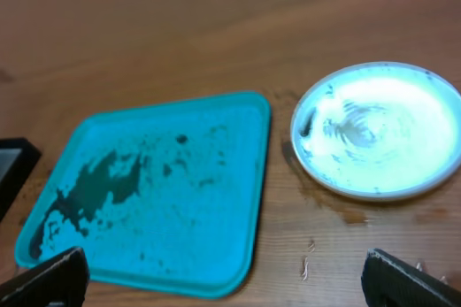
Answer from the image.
Is the separation between the white plate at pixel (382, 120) and the tool tip below 70 cm?
yes
